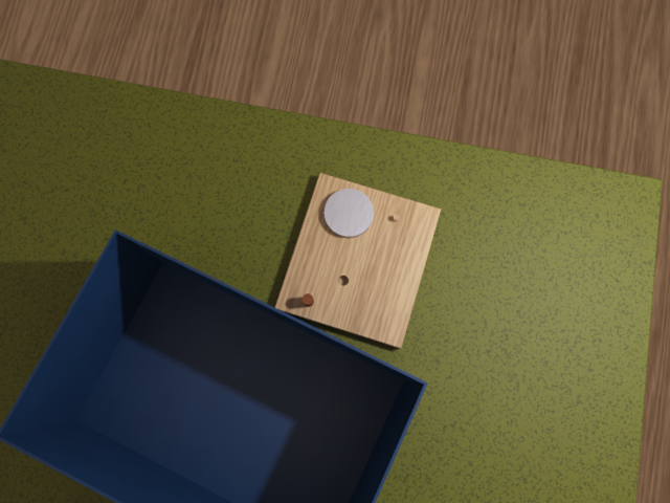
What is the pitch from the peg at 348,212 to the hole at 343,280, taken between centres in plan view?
about 6.9cm
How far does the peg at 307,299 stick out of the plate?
about 2.1cm
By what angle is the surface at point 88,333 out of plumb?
about 0°
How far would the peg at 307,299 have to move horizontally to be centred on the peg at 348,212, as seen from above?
about 9.9cm
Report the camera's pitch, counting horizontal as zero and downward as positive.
about 78°
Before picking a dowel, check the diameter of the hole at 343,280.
about 1.1cm
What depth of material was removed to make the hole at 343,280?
about 0.8cm
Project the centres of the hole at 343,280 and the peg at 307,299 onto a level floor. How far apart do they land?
about 4.1cm
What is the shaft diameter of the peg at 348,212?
about 5.1cm
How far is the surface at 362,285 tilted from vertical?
about 90°
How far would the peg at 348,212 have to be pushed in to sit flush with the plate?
about 0.8cm
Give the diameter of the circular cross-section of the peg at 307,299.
about 1.1cm
